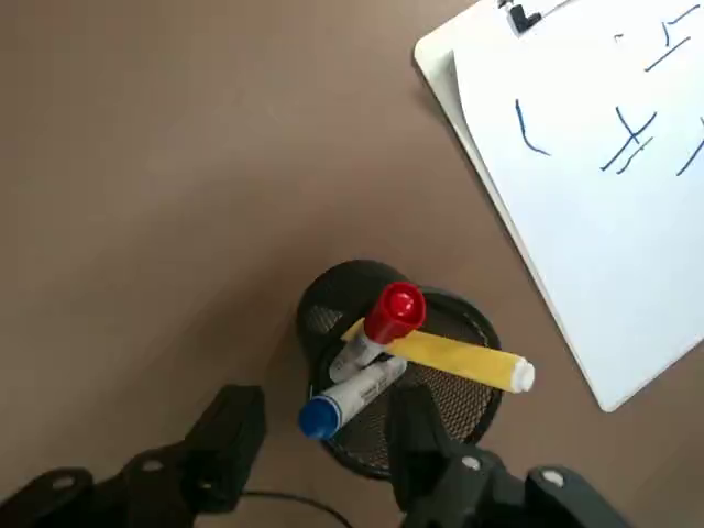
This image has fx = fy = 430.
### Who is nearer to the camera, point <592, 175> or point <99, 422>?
point <99, 422>

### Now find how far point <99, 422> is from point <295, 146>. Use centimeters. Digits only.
19.9

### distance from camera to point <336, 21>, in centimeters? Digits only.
24.0

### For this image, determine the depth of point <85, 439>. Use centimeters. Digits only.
24.8

